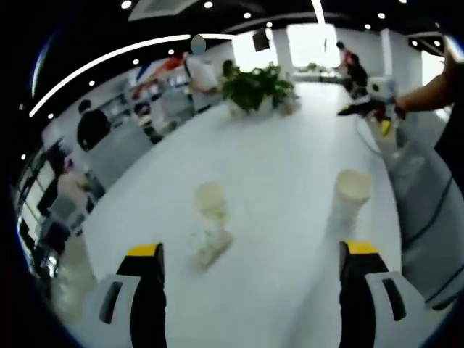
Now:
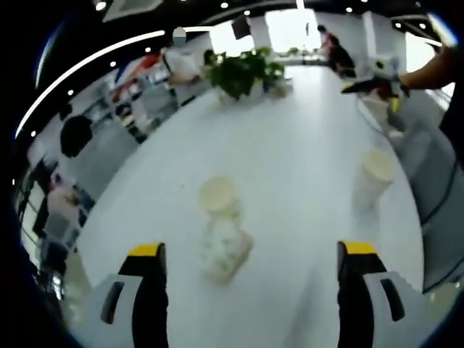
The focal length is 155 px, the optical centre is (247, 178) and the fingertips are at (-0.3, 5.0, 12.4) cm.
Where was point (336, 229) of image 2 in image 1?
[315, 240]
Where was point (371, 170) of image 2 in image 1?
[343, 189]
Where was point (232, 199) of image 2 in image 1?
[218, 202]
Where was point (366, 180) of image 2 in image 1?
[339, 198]
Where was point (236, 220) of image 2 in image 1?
[222, 220]
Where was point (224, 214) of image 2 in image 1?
[211, 213]
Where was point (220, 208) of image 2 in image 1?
[208, 207]
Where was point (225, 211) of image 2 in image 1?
[212, 210]
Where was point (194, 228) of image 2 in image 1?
[189, 224]
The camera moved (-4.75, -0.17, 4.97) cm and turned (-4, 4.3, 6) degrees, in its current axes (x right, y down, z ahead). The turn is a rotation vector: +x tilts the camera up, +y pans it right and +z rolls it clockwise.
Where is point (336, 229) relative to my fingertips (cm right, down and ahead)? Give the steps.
In image 1: (315, 240)
Lens distortion: too large to triangulate
Depth ≈ 23.3 cm
Right of the camera ≈ 16.1 cm
Down from the camera ≈ 9.1 cm
From the fingertips = (right, down, depth) - fingertips = (16.1, 9.1, 23.3) - (-0.3, 5.0, 12.4) = (16.4, 4.1, 10.9) cm
Between the fingers? no
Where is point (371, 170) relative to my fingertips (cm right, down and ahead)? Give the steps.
In image 1: (343, 189)
Lens distortion: too large to triangulate
Depth ≈ 18.0 cm
Right of the camera ≈ 19.1 cm
Down from the camera ≈ -1.2 cm
From the fingertips = (right, down, depth) - fingertips = (19.1, -1.2, 18.0) - (-0.3, 5.0, 12.4) = (19.4, -6.2, 5.6) cm
Between the fingers? no
